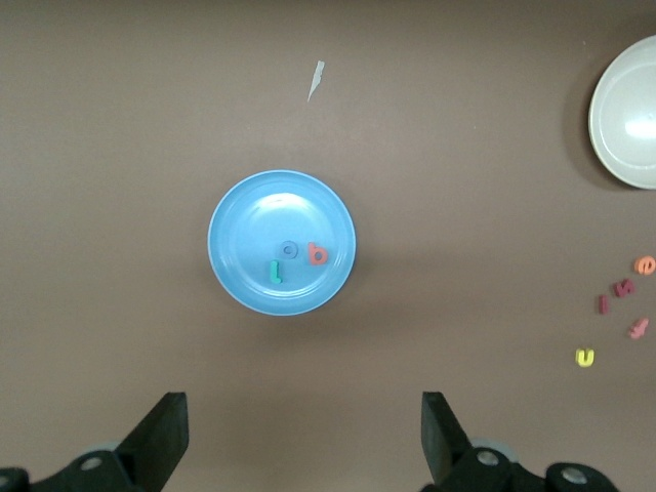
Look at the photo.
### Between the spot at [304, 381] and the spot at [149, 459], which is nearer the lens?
the spot at [149, 459]

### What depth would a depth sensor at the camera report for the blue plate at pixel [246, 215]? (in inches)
21.6 inches

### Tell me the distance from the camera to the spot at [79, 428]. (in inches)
23.2 inches

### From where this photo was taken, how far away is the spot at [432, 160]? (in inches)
21.6 inches

